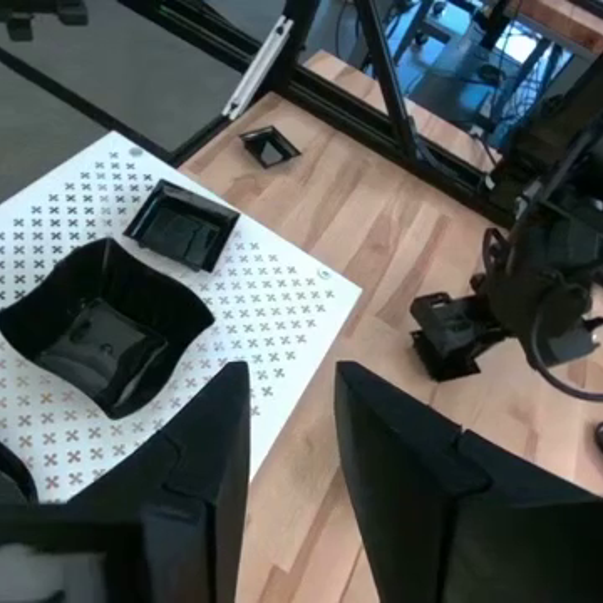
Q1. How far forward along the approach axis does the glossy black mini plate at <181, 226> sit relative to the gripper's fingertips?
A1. Around 272 millimeters to go.

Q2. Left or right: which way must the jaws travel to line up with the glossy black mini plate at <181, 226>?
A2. Left, no doubt.

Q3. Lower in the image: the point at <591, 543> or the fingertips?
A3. The point at <591, 543> is lower in the image.

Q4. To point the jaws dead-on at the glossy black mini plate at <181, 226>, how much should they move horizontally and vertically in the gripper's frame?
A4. It's 60 millimeters to the left and 31 millimeters down.

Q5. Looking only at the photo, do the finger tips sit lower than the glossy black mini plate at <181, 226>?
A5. Yes.

